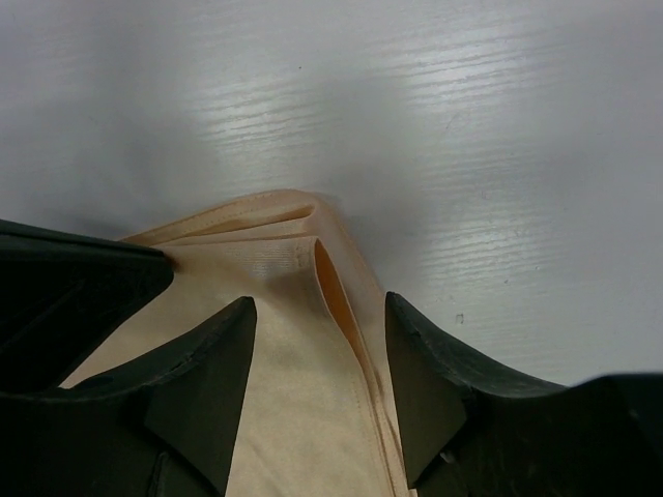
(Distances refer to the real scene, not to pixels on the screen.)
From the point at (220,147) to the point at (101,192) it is 6 centimeters.
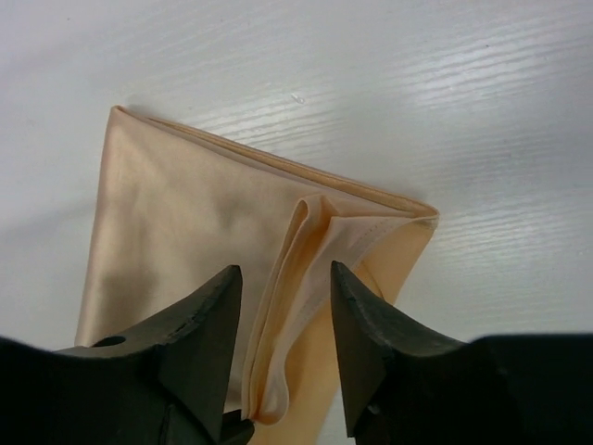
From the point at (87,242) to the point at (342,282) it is 20 centimeters.
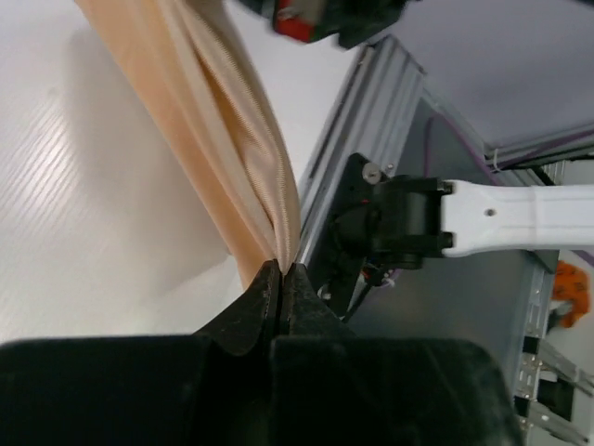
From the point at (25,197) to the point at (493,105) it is 61 centimeters.
